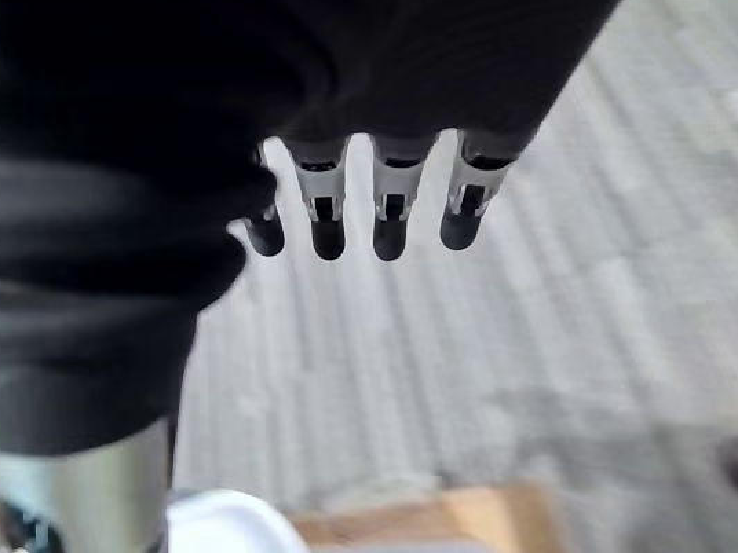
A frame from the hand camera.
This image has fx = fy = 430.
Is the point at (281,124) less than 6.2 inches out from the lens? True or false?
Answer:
true
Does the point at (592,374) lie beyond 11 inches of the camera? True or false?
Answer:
true
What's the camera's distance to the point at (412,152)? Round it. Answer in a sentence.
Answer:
It's 5 inches away.
